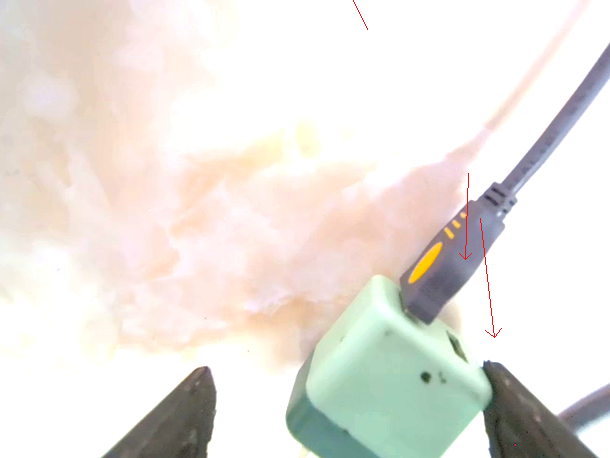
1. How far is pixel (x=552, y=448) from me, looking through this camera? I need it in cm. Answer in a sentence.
I'd estimate 6.2 centimetres.
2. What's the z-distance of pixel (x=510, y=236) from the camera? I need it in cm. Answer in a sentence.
It's roughly 9.0 centimetres from the lens.
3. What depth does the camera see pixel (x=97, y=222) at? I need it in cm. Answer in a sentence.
The depth is 11.4 centimetres.
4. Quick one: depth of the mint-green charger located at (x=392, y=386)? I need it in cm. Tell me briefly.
Approximately 7.8 centimetres.
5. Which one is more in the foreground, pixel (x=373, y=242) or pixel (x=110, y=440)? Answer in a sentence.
That would be pixel (x=373, y=242).
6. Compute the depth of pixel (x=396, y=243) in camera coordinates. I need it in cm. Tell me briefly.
Depth: 9.7 centimetres.
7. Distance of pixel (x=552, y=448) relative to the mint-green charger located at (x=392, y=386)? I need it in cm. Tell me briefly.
roughly 3.4 centimetres
